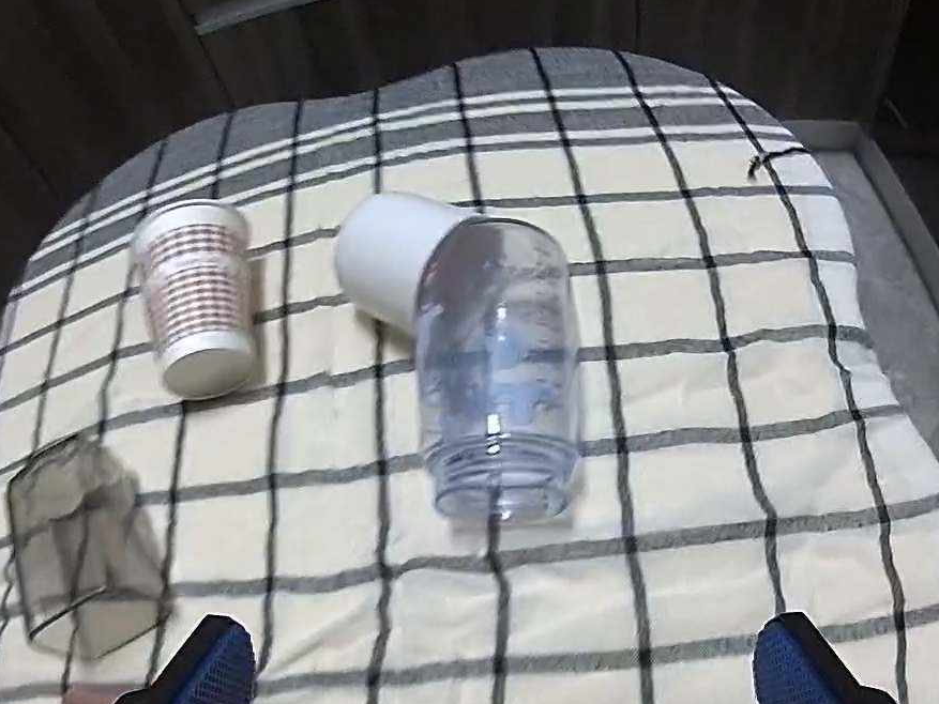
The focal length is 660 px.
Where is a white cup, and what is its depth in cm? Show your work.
Position in the image: (383, 247)
Edge pixels: (359, 307), (421, 197)
Size in pixels = √((421 − 359)² + (307 − 197)²) = 126 px
Physical size ≈ 6.1 cm
Depth = focal length × physical size / size in pixels = 660 × 6.1 / 126 = 32.0 cm
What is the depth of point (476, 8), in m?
0.75
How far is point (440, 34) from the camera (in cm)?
78.2
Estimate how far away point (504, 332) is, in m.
0.26
